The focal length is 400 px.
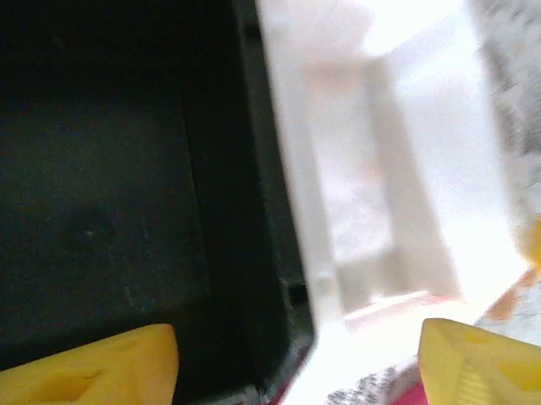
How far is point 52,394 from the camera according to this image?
73 millimetres

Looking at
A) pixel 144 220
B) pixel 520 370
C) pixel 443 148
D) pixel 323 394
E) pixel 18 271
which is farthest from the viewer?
pixel 443 148

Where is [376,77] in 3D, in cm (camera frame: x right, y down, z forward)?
(7.0, -8.3, 25.5)

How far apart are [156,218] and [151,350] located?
0.109m

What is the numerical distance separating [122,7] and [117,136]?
2.22 inches

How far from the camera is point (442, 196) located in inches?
9.44

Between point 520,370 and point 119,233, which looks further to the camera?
point 119,233

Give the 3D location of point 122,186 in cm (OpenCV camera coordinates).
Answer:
(-6.7, -0.7, 18.1)

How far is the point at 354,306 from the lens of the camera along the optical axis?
0.229 metres

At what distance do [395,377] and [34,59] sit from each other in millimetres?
252

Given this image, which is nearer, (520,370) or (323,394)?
(520,370)

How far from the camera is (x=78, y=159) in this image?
0.175 m

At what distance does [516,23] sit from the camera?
0.337 m

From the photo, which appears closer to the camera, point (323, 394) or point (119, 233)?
point (119, 233)

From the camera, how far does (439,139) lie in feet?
0.788

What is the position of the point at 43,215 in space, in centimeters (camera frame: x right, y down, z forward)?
(-9.4, 0.5, 16.7)

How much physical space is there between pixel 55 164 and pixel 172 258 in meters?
0.064

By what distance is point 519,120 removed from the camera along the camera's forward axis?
1.050ft

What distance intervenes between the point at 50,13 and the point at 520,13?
14.86 inches

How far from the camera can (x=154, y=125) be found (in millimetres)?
189

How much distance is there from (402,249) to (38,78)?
217mm

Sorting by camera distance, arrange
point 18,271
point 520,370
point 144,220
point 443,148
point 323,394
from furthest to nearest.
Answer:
point 443,148 > point 323,394 > point 144,220 > point 18,271 > point 520,370

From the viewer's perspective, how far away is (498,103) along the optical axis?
0.311 m
